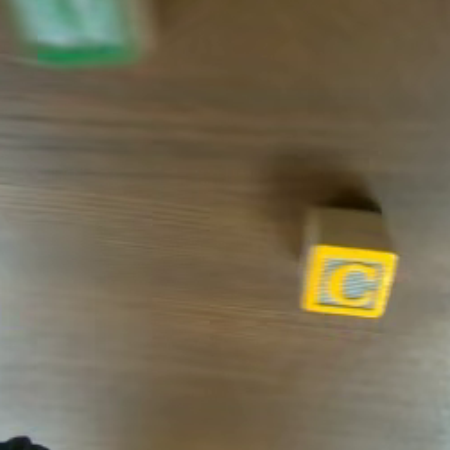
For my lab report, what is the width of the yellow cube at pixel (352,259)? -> About 3.0 centimeters.
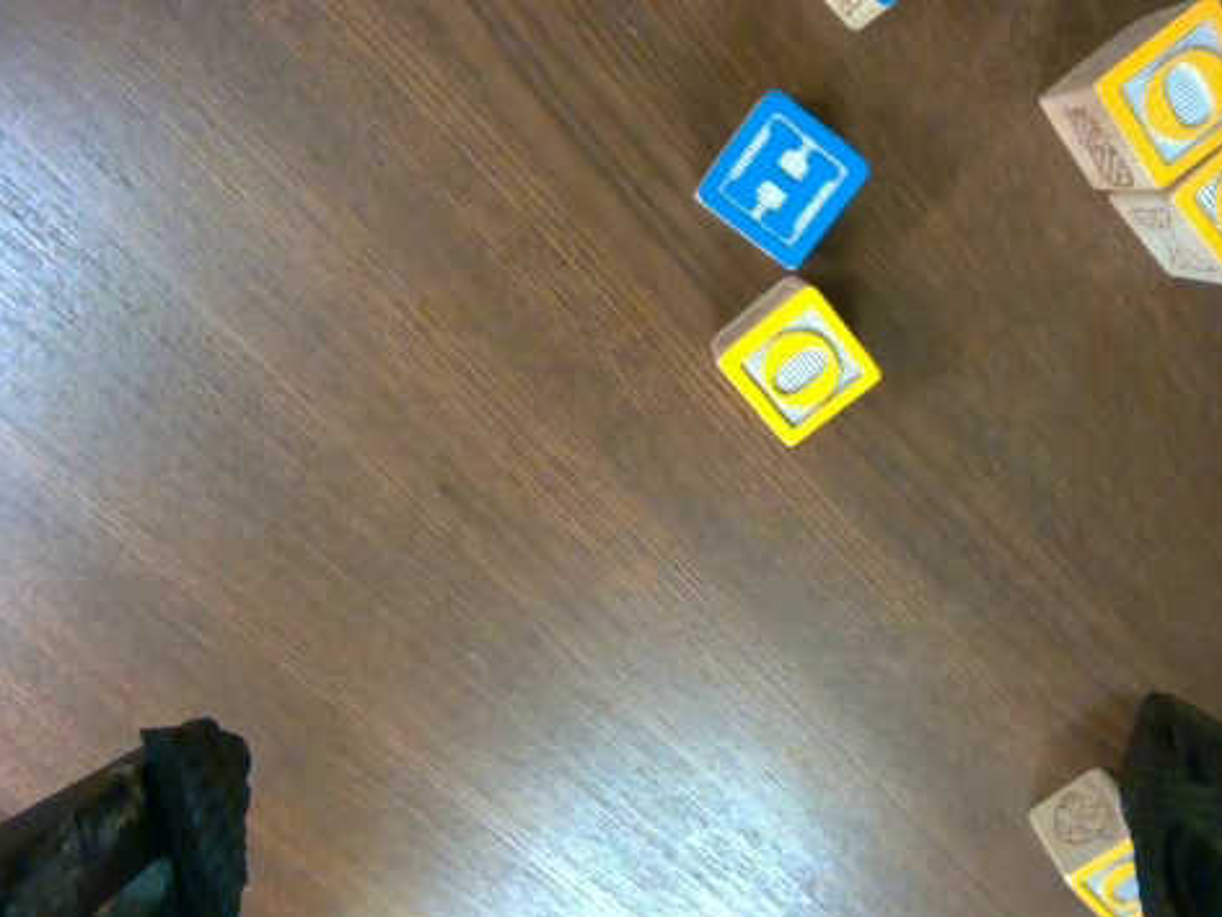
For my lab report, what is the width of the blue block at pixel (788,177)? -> About 3.0 centimeters.
